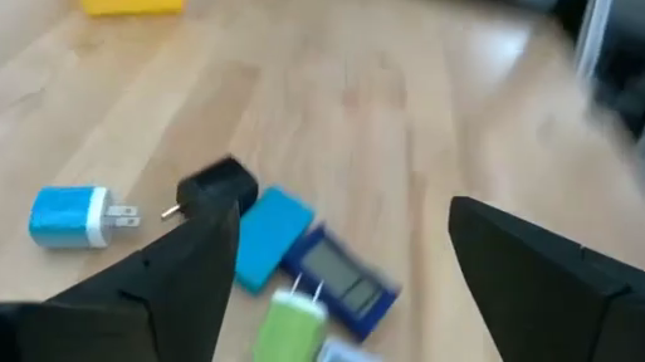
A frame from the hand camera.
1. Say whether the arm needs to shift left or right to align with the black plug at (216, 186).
left
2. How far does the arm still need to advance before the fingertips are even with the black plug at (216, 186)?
122 mm
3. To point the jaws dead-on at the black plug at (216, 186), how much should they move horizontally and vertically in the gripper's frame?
left 63 mm, then down 54 mm
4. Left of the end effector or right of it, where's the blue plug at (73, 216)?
left
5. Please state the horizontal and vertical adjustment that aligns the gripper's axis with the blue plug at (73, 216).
left 133 mm, then down 56 mm
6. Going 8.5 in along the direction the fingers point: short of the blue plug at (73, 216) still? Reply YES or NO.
NO
